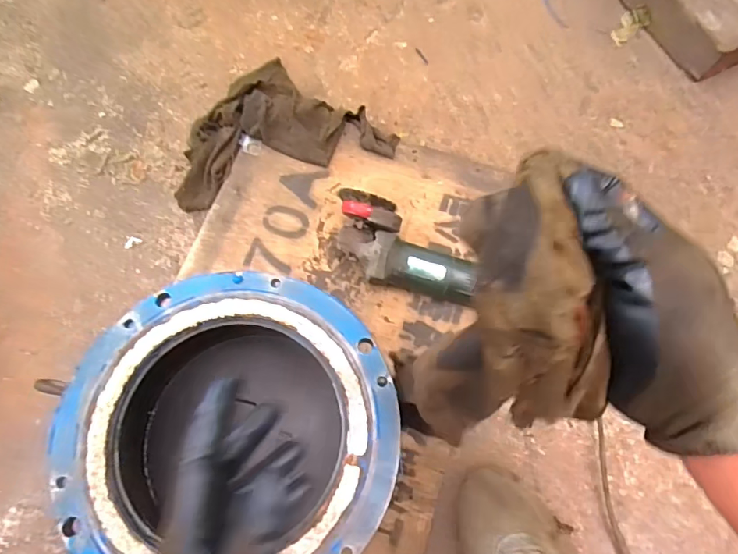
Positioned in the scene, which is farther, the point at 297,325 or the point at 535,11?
the point at 535,11

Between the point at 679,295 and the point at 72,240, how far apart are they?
82.1cm

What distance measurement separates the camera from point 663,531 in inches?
25.46

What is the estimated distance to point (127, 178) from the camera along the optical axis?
2.684 feet

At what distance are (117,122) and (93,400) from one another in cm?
53.9

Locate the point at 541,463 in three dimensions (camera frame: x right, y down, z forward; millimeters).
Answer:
(237, 257, 675)

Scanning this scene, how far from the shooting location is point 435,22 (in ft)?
3.08

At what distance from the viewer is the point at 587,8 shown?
959 millimetres

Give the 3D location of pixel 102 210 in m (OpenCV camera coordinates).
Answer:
(-0.434, -0.109, 0.798)

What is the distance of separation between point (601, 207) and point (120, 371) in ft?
1.66

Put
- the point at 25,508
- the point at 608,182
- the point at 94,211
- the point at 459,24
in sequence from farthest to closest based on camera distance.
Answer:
the point at 459,24, the point at 94,211, the point at 25,508, the point at 608,182

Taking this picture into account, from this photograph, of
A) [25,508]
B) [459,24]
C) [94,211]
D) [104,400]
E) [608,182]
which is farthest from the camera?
[459,24]

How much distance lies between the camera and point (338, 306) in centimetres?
57.1

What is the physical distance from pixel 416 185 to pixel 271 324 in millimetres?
357

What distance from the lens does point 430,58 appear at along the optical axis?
2.988 ft

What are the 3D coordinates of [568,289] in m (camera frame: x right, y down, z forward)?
(0.097, 0.006, 0.238)

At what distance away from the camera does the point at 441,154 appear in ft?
2.72

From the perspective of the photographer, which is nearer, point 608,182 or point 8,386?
point 608,182

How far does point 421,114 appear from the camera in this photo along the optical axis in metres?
0.86

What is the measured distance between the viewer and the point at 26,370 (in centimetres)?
71.9

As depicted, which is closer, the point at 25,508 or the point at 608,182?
the point at 608,182

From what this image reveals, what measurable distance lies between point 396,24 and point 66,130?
626 millimetres

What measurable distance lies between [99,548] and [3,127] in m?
0.74
